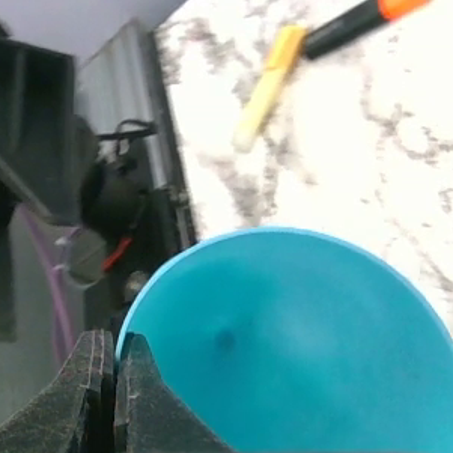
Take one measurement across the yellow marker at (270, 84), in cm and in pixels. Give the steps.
True span ≈ 11.7 cm
Edges: (241, 151), (297, 26)
Apparent span = √((297 - 241)² + (151 - 26)²) = 137 px
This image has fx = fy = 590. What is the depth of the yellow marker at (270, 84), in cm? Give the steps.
Distance from the camera = focal length · true span / apparent span = 590 · 11.7 / 137 = 50.4 cm
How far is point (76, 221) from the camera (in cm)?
22.7
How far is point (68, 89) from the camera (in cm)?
25.2
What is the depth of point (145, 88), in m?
0.672
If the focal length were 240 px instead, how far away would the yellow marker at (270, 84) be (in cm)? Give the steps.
Distance from the camera = focal length · true span / apparent span = 240 · 11.7 / 137 = 20.5 cm
